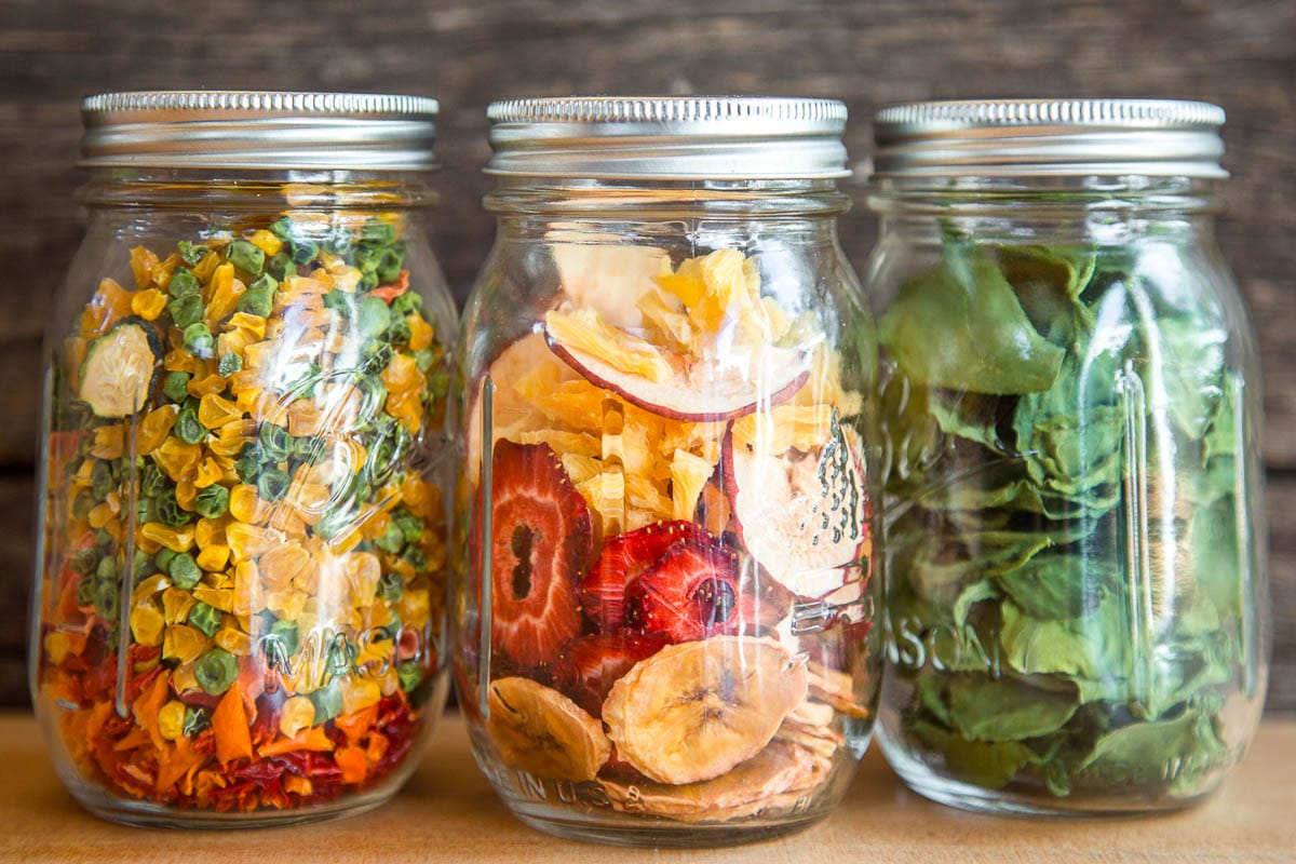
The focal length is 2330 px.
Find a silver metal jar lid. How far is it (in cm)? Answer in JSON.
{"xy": [667, 137], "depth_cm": 43.5}
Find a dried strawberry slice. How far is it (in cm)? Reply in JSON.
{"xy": [534, 553], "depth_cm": 44.5}
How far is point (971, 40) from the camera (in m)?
0.551
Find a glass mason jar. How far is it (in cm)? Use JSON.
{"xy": [665, 472], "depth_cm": 43.4}
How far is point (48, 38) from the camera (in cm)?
54.7
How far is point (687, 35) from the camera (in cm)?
55.0
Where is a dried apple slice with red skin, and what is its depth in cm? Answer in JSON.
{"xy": [694, 383], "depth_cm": 43.5}
